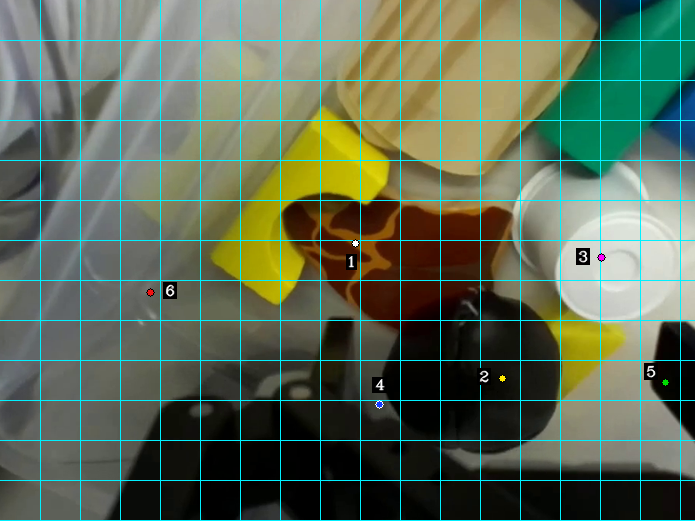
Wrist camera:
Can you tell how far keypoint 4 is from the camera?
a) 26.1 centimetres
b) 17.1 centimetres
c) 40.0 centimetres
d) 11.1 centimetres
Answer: a) 26.1 centimetres
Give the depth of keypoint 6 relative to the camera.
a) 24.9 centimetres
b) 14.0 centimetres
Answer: a) 24.9 centimetres
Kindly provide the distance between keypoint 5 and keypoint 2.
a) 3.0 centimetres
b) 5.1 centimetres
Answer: b) 5.1 centimetres
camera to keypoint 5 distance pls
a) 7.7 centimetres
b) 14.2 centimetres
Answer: b) 14.2 centimetres
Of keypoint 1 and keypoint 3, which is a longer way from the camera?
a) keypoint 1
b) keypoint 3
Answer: a) keypoint 1
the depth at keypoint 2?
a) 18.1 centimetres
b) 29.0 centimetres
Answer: a) 18.1 centimetres
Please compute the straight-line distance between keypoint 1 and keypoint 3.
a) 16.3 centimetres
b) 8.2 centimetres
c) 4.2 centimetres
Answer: b) 8.2 centimetres
